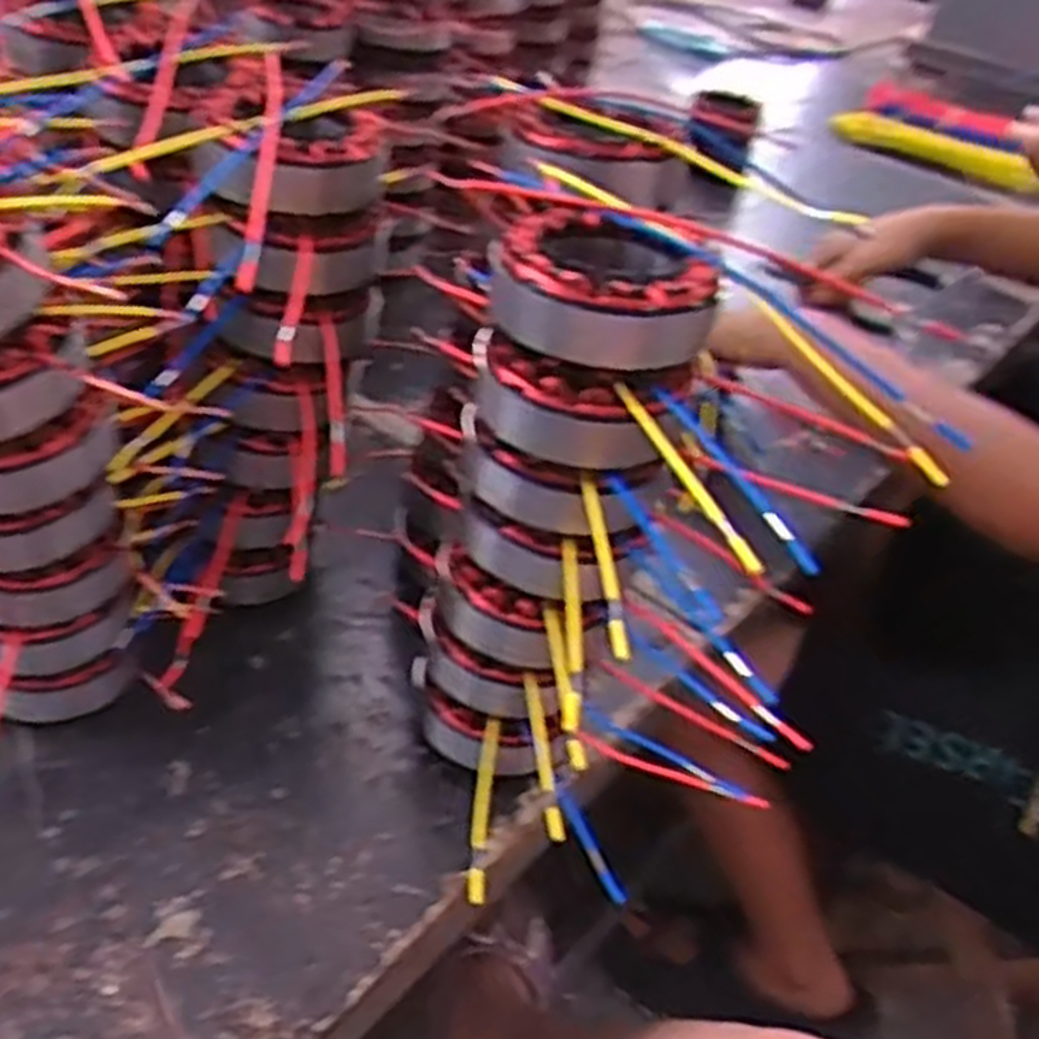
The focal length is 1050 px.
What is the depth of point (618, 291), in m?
0.396
